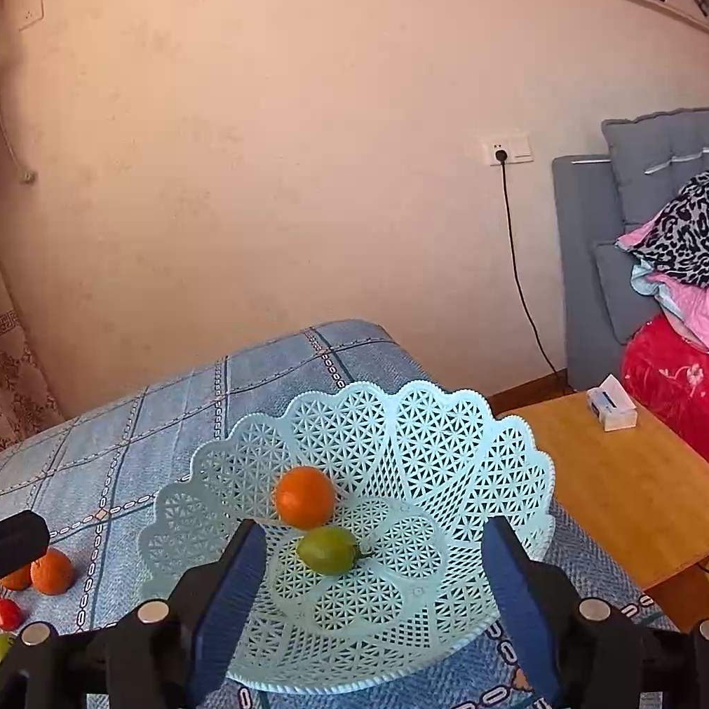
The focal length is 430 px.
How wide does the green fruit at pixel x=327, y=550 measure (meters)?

0.034 meters

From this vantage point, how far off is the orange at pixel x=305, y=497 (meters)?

The camera is 0.251 meters from the orange at pixel x=305, y=497.

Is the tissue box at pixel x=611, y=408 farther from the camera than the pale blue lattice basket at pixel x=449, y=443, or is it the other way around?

The tissue box lies farther out.

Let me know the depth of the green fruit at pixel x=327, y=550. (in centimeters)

It's about 22.2 centimeters away.

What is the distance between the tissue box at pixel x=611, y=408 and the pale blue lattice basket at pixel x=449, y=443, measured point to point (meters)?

Looks like 0.847 meters.

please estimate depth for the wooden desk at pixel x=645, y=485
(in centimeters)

It's about 77.3 centimeters away.

